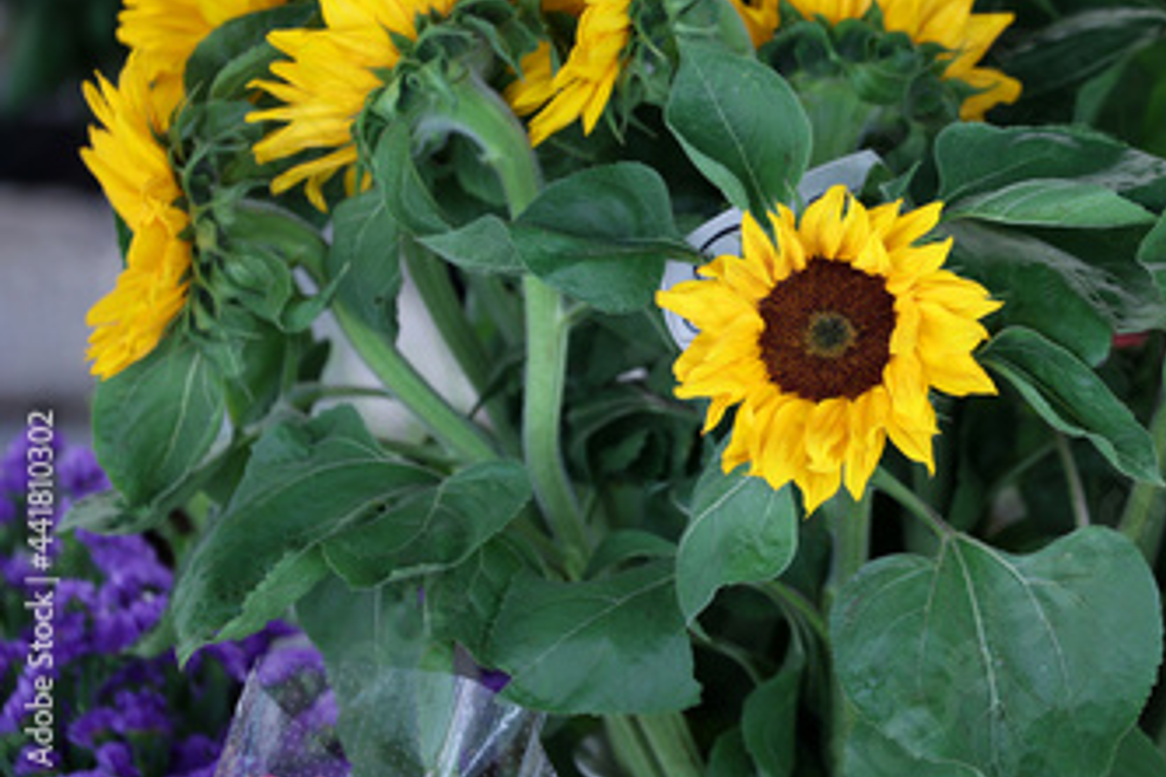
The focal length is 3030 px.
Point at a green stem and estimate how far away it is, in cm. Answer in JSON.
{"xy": [533, 316], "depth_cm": 123.6}
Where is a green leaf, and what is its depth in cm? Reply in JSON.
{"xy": [1003, 656], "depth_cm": 115.7}
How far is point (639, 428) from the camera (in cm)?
131.3
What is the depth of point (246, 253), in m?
1.210
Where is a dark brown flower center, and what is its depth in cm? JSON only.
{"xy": [828, 330], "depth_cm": 109.1}
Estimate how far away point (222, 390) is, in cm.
124.9
